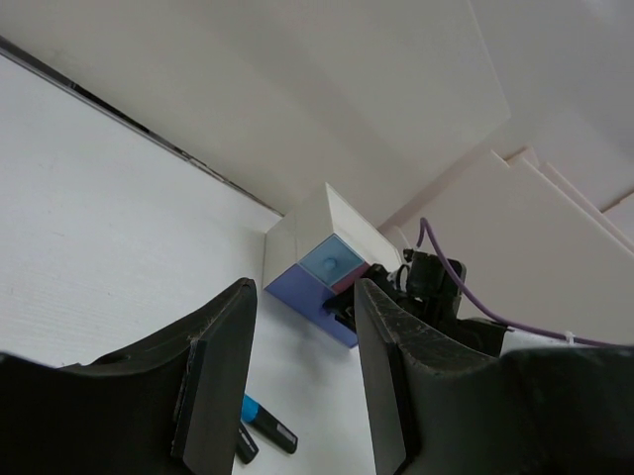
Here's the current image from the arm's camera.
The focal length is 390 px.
Q: What's the range from the camera to the spot at pixel column 335, row 318? Tell me briefly.
A: Looks like 664 mm.
Q: Tell me the distance from the viewpoint to the spot at pixel column 57, row 380. Tell me briefly.
A: It's about 41 mm away.
Q: Find the distance between the spot at pixel column 274, row 337 and the camera. Tell me briefly.
A: It's roughly 585 mm from the lens.
Q: The spot at pixel column 366, row 295 from the spot at pixel column 491, row 114, distance? Tell me briefly.
A: Approximately 948 mm.
Q: distance camera the spot at pixel column 347, row 309
Tell me briefly.
A: The camera is 620 mm from the spot at pixel column 347, row 309.
Q: The spot at pixel column 274, row 337 is how far from the spot at pixel column 585, row 71? Tell me briefly.
A: Best guess: 941 mm.
Q: Can you tell if the spot at pixel column 366, row 295 is closer to the camera than the spot at pixel column 585, row 71? Yes or no?
A: Yes
Q: Can you estimate how far the spot at pixel column 57, row 380 is from the spot at pixel column 335, row 318? Tell me briefly.
A: Somewhere around 635 mm.
